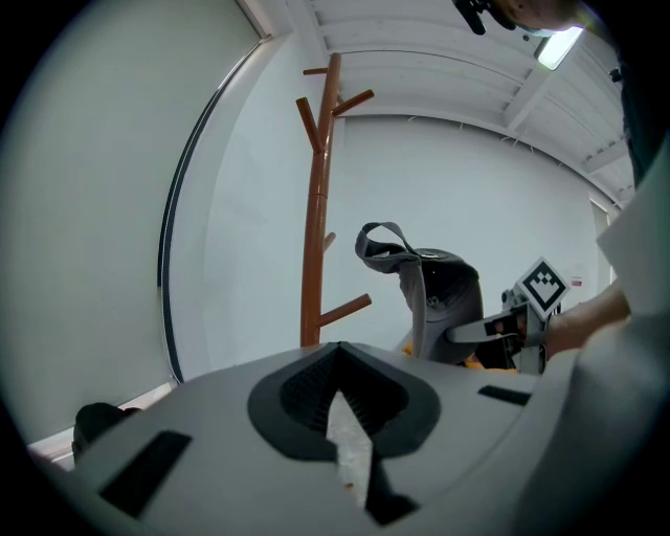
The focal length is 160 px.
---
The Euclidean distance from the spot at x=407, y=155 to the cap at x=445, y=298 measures one hundred forty-three centimetres.
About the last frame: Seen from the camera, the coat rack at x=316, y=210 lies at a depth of twenty-two centimetres.
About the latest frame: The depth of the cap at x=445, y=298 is twenty-four centimetres.
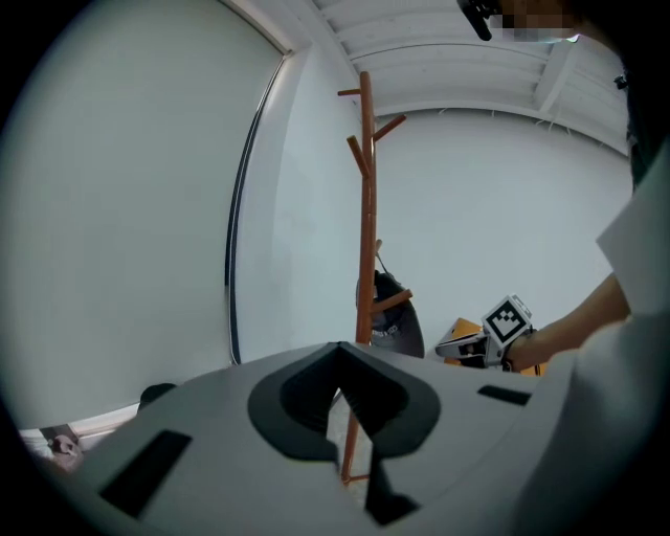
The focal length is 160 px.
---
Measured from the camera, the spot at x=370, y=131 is twenty-nine centimetres away.
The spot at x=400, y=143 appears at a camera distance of one hundred fifteen centimetres.
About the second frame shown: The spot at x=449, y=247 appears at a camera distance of one hundred six centimetres.
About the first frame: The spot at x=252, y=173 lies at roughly forty-five centimetres from the camera.
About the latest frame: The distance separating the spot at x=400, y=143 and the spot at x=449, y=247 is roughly one hundred two centimetres.
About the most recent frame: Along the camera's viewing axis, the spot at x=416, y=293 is one hundred eighteen centimetres out.
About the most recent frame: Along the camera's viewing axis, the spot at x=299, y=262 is sixty centimetres out.
